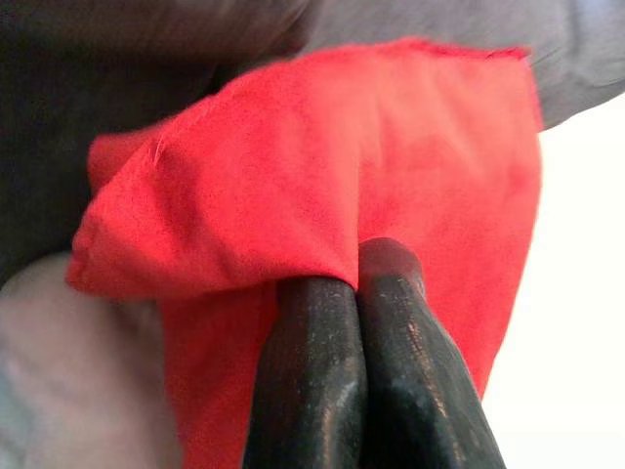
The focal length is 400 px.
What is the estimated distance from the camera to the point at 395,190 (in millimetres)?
112

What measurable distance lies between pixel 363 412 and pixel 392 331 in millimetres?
13

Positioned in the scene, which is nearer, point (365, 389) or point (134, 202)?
point (365, 389)

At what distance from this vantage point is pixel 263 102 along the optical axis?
9.4cm

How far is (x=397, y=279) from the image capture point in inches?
2.75

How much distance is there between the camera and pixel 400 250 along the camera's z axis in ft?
0.256

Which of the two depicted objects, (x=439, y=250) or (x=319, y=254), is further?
(x=439, y=250)

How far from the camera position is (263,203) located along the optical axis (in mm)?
76

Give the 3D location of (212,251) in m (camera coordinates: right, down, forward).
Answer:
(-0.020, 0.003, 0.078)

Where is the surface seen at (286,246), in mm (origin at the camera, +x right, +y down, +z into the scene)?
(-5, 2, 71)

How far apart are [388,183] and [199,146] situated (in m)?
0.052

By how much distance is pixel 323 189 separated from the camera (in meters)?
0.076

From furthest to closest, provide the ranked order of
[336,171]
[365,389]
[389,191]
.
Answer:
1. [389,191]
2. [336,171]
3. [365,389]

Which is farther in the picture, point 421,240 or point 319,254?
point 421,240

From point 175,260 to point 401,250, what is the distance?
0.047 metres

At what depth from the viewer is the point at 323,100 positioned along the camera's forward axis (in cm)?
9.4

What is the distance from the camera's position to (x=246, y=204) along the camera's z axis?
0.077m

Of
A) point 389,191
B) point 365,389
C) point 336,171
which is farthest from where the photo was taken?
point 389,191

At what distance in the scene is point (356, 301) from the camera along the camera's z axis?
0.070m

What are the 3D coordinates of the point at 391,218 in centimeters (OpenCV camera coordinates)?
(2.2, -0.5, 11.2)

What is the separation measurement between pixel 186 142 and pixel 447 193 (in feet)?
0.259
